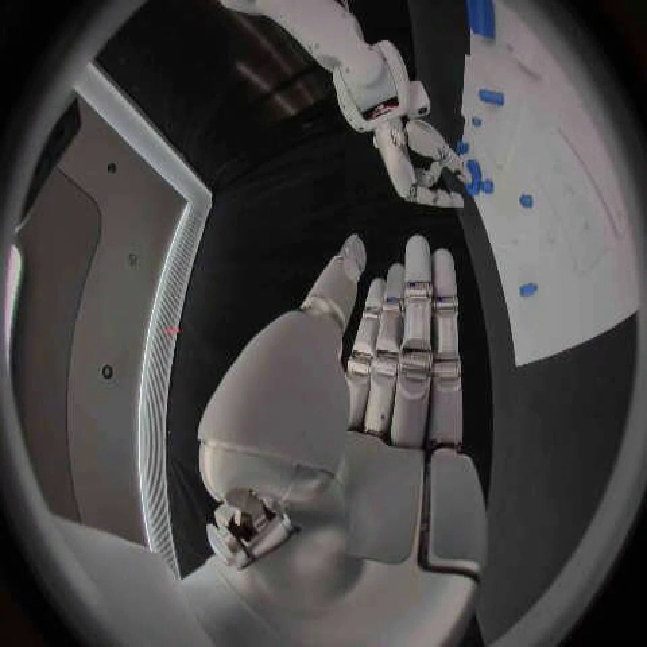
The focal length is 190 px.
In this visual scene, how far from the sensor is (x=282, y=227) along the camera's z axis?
1.025m

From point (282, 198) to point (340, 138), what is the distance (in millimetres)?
582

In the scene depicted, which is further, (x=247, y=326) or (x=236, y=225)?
(x=236, y=225)

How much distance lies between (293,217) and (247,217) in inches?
17.82

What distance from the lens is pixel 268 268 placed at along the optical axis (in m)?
0.971

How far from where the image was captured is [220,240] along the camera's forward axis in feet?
4.170

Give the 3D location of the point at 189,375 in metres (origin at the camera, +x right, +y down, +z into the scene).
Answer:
(-0.935, 0.277, 1.017)

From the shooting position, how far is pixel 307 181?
1.066 metres

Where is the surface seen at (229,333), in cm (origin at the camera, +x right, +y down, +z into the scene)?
(-55.3, 4.2, 95.5)

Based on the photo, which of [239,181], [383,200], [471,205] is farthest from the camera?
[239,181]

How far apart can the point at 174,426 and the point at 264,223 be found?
1.330m

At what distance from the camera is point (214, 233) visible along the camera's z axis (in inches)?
53.05

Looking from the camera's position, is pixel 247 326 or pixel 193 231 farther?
pixel 193 231

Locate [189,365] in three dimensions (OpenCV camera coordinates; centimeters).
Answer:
(-94.8, 22.9, 103.7)

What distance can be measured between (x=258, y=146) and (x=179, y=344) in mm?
1509

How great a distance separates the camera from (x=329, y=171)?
1.018 metres

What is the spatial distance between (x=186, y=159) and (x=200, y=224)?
2.250 ft

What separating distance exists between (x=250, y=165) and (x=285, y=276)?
125.0 centimetres

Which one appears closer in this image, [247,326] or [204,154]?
[247,326]

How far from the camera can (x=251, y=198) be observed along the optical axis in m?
1.264

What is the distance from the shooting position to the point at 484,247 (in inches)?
10.75

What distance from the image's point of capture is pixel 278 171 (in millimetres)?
1233

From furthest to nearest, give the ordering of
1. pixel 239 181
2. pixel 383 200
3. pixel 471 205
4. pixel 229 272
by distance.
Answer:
pixel 239 181, pixel 229 272, pixel 383 200, pixel 471 205
